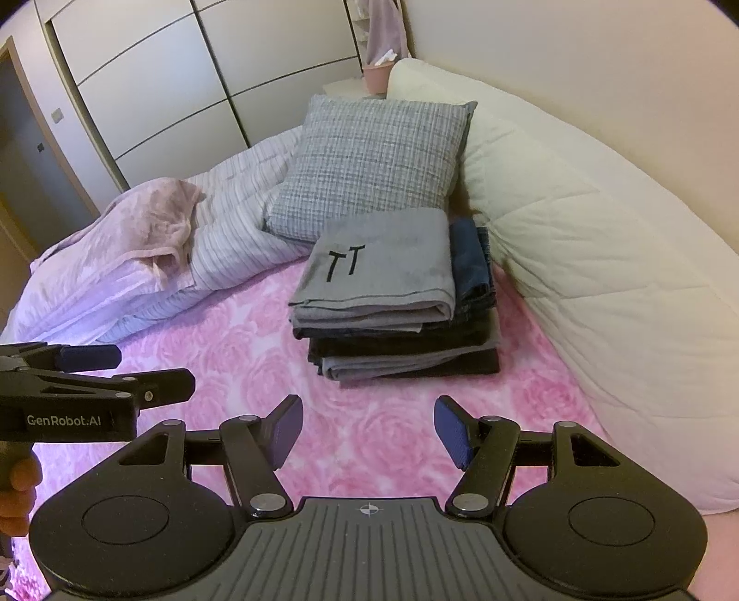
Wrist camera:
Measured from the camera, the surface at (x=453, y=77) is 0.730 m away.
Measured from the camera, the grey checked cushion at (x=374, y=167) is 0.650 m away.
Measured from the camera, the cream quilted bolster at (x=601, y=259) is 0.377 m away.
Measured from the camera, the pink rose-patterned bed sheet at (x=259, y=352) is 0.630 m away.
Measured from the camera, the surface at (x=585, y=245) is 0.394 m away.
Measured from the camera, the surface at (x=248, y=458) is 0.070 m away.
